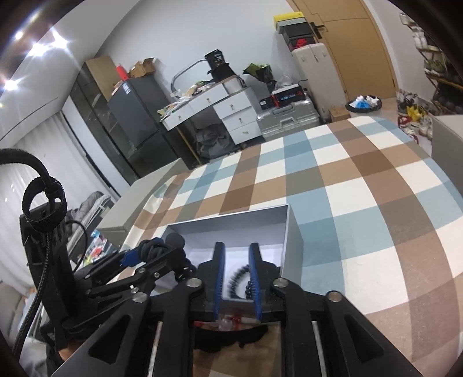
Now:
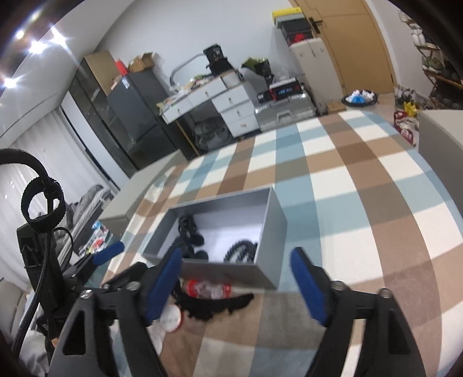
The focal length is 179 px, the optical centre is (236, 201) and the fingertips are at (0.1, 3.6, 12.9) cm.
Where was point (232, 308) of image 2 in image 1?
[243, 341]
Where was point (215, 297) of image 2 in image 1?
[224, 329]
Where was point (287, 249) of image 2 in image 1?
[305, 274]
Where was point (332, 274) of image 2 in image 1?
[356, 301]
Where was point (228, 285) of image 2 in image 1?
[237, 316]
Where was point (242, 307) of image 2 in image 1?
[255, 341]
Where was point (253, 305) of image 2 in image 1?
[267, 339]
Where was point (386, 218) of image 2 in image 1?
[409, 235]
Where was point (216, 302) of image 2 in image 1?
[225, 334]
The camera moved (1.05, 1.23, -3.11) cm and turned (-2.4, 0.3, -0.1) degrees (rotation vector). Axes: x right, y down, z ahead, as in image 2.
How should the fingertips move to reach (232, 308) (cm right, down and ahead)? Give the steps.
Same point in image 1: (243, 341)
Lens distortion: too large to triangulate
Depth ≈ 17.1 cm
Right of the camera ≈ -0.5 cm
Down from the camera ≈ 11.7 cm
Offset = (right, down, depth) - fingertips = (-0.5, 11.7, 17.1) - (0.1, 3.6, 12.9) = (-0.6, 8.1, 4.2) cm
If I closed now, would that point be between the fingertips? no
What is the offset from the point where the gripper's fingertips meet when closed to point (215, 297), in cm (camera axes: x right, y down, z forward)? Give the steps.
Same point in image 1: (224, 329)
Lens distortion: too large to triangulate
Depth ≈ 18.4 cm
Right of the camera ≈ -2.4 cm
Down from the camera ≈ 11.1 cm
Offset = (right, down, depth) - fingertips = (-2.4, 11.1, 18.4) - (0.1, 3.6, 12.9) = (-2.5, 7.5, 5.5) cm
If I closed now, would that point be between the fingertips? no
